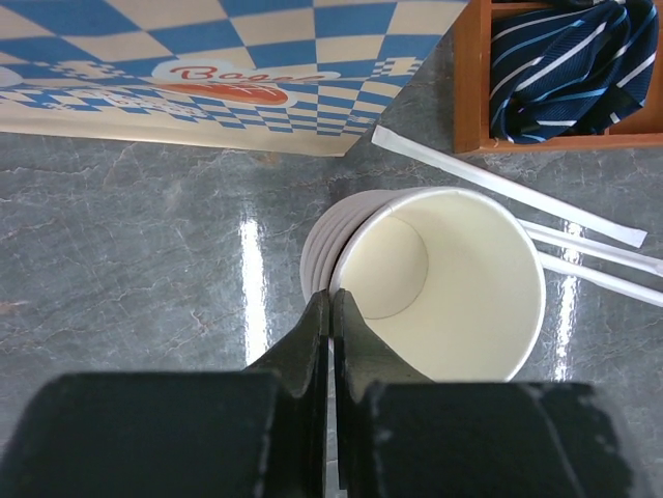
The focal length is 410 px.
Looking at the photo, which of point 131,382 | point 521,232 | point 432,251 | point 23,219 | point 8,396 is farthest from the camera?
point 8,396

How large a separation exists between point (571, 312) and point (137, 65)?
1.212 ft

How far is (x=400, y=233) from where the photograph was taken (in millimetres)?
228

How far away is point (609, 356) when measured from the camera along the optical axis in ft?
1.154

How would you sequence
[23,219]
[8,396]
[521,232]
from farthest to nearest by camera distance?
[8,396], [23,219], [521,232]

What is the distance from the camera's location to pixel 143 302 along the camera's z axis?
0.319 metres

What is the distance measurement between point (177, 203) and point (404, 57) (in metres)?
0.266

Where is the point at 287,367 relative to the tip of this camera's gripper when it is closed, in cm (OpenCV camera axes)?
(-0.8, 0.5, -6.8)

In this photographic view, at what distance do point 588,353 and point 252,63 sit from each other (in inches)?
15.04

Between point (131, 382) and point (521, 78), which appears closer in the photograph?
point (131, 382)

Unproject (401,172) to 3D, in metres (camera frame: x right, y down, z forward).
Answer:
(0.050, -0.060, 0.316)

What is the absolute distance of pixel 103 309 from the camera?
318 mm

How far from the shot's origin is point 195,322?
1.064 feet

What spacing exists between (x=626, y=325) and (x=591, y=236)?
0.291ft

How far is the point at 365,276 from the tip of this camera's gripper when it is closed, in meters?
0.080

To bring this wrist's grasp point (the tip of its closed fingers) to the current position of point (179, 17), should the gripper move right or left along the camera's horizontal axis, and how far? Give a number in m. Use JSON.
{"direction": "left", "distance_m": 0.019}

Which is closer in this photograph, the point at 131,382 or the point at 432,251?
the point at 131,382

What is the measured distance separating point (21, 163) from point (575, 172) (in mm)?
426

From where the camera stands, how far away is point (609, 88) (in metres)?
0.258

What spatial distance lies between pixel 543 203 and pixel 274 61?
305 mm

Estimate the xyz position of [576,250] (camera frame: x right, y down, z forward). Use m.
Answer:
(0.197, 0.000, 0.332)

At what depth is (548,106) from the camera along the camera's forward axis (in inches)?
10.61

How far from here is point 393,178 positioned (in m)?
0.316

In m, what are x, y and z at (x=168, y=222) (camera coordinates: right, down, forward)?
(-0.130, -0.021, 0.311)

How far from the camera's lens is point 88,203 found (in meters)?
0.305

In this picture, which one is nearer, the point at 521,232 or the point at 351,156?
the point at 521,232

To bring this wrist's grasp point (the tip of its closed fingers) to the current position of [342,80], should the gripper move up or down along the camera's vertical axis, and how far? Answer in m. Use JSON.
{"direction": "up", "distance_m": 0.059}
